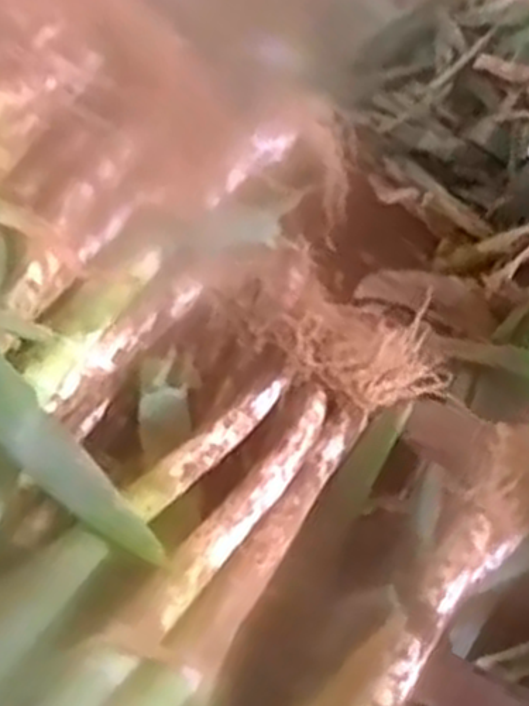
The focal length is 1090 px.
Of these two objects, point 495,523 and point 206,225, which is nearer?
point 495,523

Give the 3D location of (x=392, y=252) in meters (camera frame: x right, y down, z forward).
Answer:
(0.142, -0.109, 1.210)

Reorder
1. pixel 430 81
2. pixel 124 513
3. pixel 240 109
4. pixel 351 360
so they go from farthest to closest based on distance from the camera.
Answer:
pixel 430 81
pixel 240 109
pixel 351 360
pixel 124 513

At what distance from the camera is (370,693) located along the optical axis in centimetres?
54.4

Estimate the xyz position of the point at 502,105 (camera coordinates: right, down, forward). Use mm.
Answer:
(278, -284, 1289)

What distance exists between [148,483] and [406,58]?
1.01m

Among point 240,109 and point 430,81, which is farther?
point 430,81

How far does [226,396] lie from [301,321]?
0.224 feet

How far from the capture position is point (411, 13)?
61.19 inches

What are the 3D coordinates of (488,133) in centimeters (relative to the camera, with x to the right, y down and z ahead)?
(26.0, -25.0, 127.9)

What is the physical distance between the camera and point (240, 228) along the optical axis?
0.77 m

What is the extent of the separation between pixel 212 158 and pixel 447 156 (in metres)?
0.58

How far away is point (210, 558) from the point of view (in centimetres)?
58.2

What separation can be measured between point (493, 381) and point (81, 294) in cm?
51.9

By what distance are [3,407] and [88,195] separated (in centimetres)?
19.1

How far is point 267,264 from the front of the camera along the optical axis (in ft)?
2.50

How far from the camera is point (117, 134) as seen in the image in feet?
2.44

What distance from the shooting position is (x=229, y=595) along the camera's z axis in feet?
1.94

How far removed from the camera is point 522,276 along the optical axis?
1.12m

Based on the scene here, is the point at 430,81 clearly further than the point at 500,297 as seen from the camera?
Yes

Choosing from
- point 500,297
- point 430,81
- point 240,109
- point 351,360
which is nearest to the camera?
point 351,360

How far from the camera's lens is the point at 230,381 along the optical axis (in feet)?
2.29

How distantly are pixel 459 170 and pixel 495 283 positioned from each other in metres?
0.20
